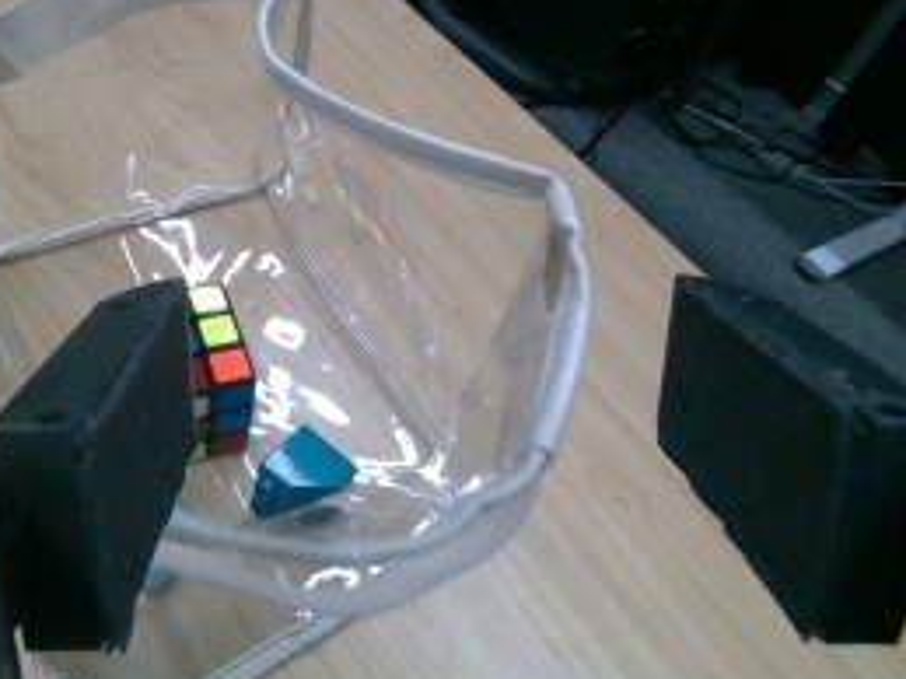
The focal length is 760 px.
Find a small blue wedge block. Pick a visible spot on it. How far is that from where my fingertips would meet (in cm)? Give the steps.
Where the fingertips would meet: at (423, 317), depth ≈ 11.2 cm
Small blue wedge block: at (306, 470), depth ≈ 31.5 cm
Forward = object depth − fingertip depth = 31.5 − 11.2 = 20.3 cm
Right of the fingertips ≈ -3.2 cm
Down from the fingertips ≈ 7.5 cm
Distance = √(forward² + right² + down²) = √(20.3² + (-3.2)² + 7.5²) = 21.9 cm
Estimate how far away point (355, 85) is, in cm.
56.3
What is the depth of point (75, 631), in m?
0.07
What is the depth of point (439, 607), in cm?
32.2
